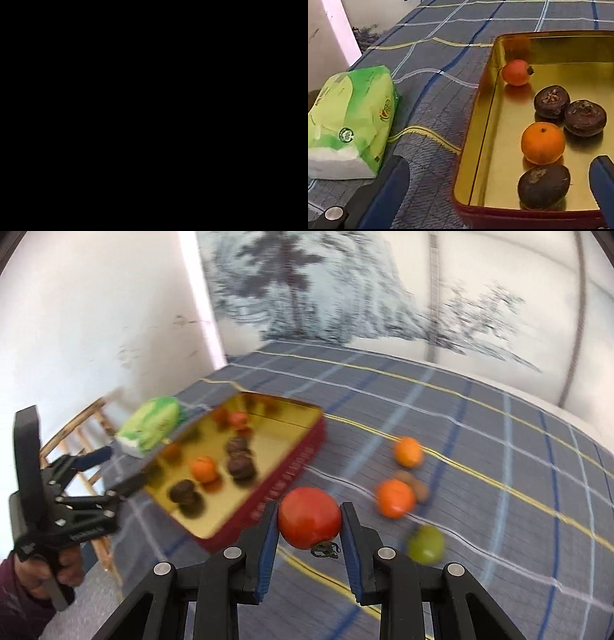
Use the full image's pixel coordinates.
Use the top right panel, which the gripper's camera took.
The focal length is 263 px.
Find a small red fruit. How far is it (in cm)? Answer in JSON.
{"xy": [517, 72], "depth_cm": 30.4}
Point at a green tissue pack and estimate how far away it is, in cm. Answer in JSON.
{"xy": [347, 123], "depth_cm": 22.8}
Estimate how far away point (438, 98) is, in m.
0.286
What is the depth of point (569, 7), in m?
0.519
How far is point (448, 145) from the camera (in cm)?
24.3
